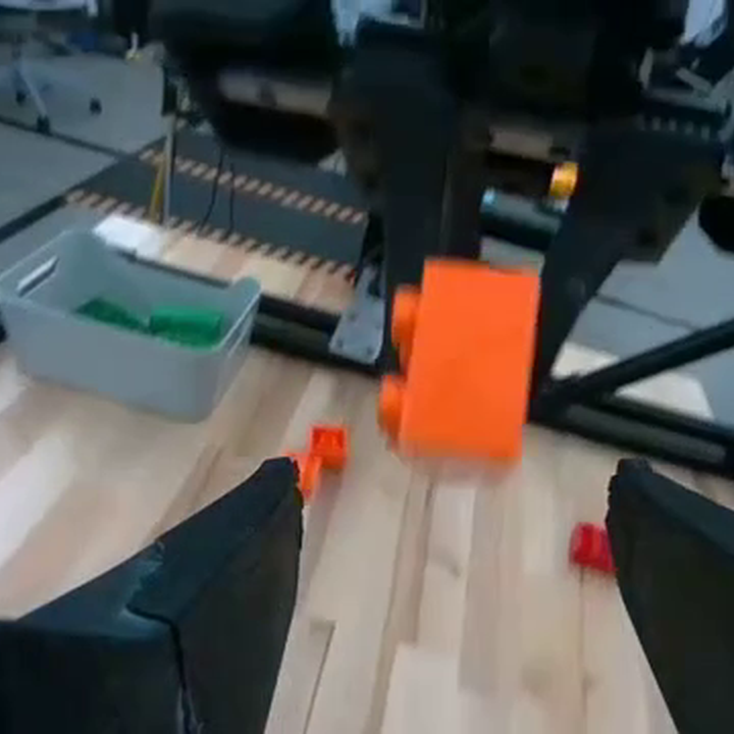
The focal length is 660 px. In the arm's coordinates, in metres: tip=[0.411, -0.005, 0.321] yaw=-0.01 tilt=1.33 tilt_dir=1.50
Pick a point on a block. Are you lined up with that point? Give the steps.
Block: at (465, 357)
Where the gripper would land, going straight down: (458, 488)
Gap right in the image ≈ -0.003 m
Gap up in the image ≈ 0.015 m
Image right, in the arm's axes = (cos(yaw), sin(yaw)) = (cos(-0.01), sin(-0.01)) = (1.000, -0.010)
Image up, in the arm's axes = (-sin(yaw), cos(yaw)) = (0.010, 1.000)
Move = gap right * image right + gap up * image up = -0.003 * (1.000, -0.010) + 0.015 * (0.010, 1.000) = (-0.003, 0.015) m
New position = tip + move = (0.411, -0.005) + (-0.003, 0.015) = (0.408, 0.010) m
Length of the move = sqrt((-0.003)^2 + 0.015^2) = 0.015 m
Lined up (within 0.02 m)? 0.015 < 0.02, so yes
